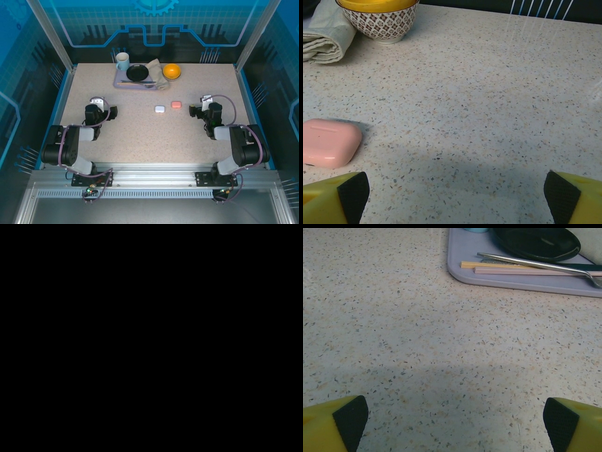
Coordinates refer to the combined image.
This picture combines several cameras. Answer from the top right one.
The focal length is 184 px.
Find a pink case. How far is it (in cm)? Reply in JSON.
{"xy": [329, 142], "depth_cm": 15.8}
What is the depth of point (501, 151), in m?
0.183
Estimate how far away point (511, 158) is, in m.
0.179
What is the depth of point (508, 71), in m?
0.264
